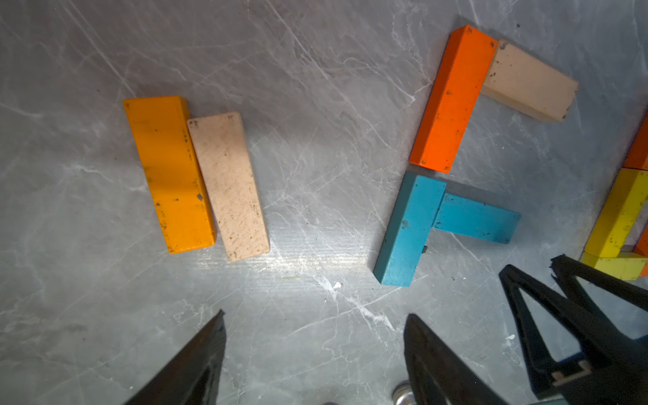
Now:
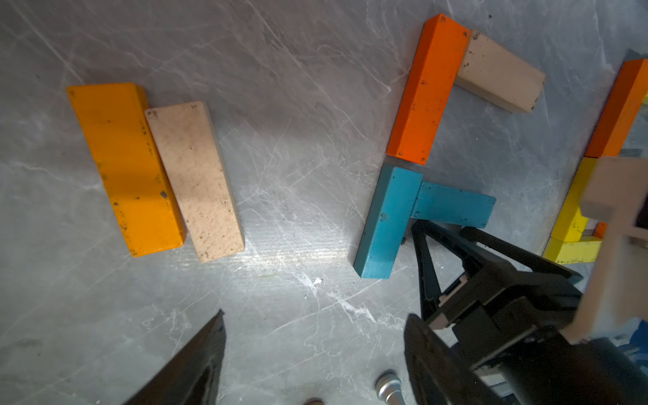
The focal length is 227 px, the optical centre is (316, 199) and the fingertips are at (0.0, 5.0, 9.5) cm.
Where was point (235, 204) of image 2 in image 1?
[262, 208]
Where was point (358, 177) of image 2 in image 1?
[381, 184]
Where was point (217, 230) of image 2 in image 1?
[245, 231]
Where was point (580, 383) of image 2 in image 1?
out of view
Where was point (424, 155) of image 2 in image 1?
[448, 163]
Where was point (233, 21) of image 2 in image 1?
[267, 38]
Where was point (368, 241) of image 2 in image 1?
[389, 248]
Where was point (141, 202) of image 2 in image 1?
[180, 203]
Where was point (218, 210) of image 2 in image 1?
[248, 212]
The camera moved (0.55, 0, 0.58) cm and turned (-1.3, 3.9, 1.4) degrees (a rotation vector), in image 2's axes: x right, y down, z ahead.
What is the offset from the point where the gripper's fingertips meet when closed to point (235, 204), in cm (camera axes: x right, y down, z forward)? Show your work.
In image 1: (262, 208)
Lens distortion: small
With the camera's turn undone = (262, 208) rotated by (1.3, -3.9, -1.4) degrees = (246, 204)
Shift in x = 246 − 235 = 11 px
Pixels from centre = 246 − 316 = -70 px
Depth = (focal length × move right − pixels from centre × move ahead) / shift = (227 × 0.55 − (-70) × 0.58) / 11 = (124.85 − (-40.6)) / 11 = 165.45 / 11 = 15.0 cm
Right of the camera = (x − centre x) × depth / focal length = (235 − 316) × 15.0 / 227 = -5.4 cm
Down from the camera = (y − centre y) × depth / focal length = (204 − 199) × 15.0 / 227 = 0.3 cm
From the fingertips = (right, down, depth) − fingertips = (-5.4, 0.3, 15.0) − (0.0, 5.0, 9.5) = (-5.4, -4.7, 5.5) cm
If I closed now, would that point be between the fingertips? no
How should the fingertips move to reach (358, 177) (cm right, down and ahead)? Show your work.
In image 1: (381, 184)
Lens distortion: small
With the camera's turn undone = (381, 184) rotated by (1.3, -3.9, -1.4) degrees = (364, 178)
Shift in x = 364 − 358 = 6 px, too small to triangulate
Depth ≈ 17.8 cm
Right of the camera = (x − centre x) × depth / focal length = (358 − 316) × 17.8 / 227 = 3.3 cm
Down from the camera = (y − centre y) × depth / focal length = (177 − 199) × 17.8 / 227 = -1.7 cm
From the fingertips = (right, down, depth) − fingertips = (3.3, -1.7, 17.8) − (0.0, 5.0, 9.5) = (3.3, -6.7, 8.3) cm
If I closed now, would that point be between the fingertips? no
